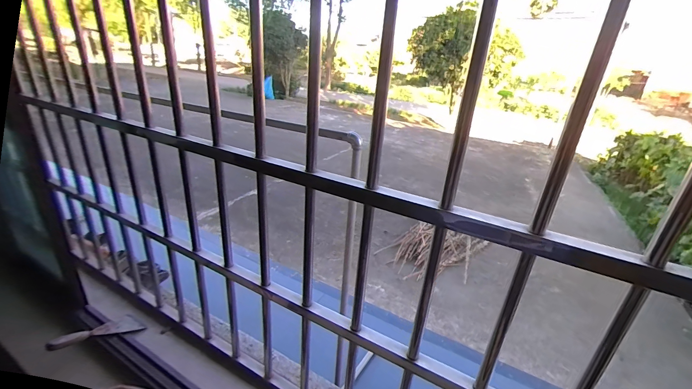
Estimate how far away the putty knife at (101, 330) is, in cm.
80.3
